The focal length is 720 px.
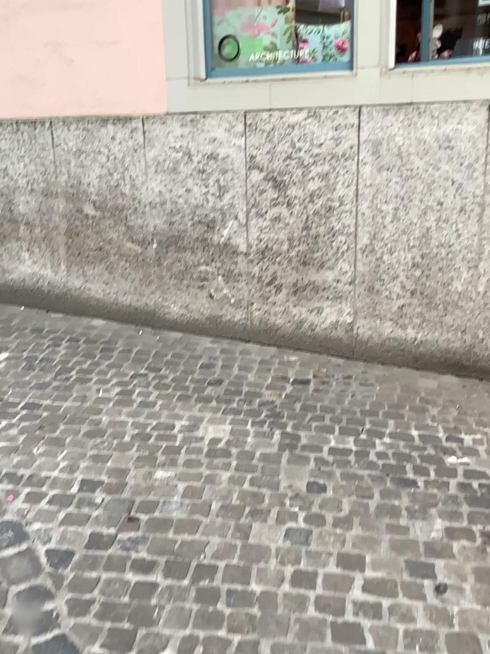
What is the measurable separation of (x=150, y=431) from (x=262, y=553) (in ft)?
3.17

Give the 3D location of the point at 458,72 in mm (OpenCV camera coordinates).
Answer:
(1021, -1216, 3474)

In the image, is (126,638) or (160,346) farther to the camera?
(160,346)

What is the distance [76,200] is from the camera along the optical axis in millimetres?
4433

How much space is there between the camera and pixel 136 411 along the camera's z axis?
3.30 meters

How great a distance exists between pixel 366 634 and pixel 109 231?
305cm

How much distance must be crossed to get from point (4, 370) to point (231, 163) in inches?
64.7

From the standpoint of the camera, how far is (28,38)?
4.30m

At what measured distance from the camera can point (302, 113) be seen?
3.80 meters

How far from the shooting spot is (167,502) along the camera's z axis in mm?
2589

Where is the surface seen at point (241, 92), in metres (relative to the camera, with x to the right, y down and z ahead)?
(-0.02, -1.26, 3.93)

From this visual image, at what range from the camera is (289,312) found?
13.4ft

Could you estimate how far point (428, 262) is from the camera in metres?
3.73

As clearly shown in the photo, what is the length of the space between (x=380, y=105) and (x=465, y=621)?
254 centimetres

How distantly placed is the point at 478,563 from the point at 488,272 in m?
1.77

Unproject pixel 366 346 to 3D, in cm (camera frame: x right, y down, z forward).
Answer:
(67, 11, 396)

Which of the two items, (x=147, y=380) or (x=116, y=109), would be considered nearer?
(x=147, y=380)

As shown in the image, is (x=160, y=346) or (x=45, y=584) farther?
(x=160, y=346)

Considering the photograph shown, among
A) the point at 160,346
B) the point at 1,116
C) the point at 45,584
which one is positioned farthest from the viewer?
the point at 1,116

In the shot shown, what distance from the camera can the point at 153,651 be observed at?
1936mm

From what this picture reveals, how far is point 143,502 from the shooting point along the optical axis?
2.59 metres

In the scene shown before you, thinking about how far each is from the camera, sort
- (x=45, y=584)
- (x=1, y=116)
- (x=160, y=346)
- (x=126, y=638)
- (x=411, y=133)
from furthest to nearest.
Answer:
(x=1, y=116)
(x=160, y=346)
(x=411, y=133)
(x=45, y=584)
(x=126, y=638)

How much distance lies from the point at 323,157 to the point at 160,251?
1.13 meters
